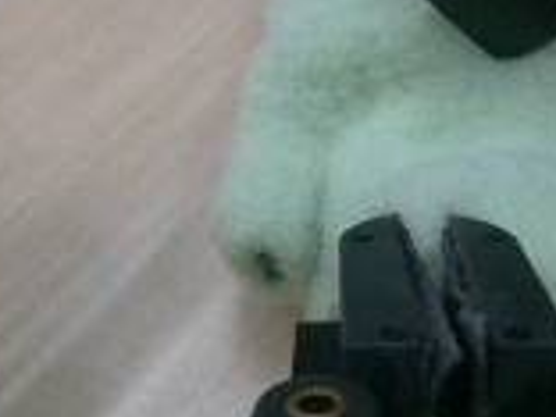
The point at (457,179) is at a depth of 4.0 inches.
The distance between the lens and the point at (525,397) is 2.8 inches.
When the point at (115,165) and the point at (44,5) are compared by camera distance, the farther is the point at (44,5).
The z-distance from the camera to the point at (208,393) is 5.2 inches.
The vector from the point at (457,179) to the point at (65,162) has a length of 3.5 inches.
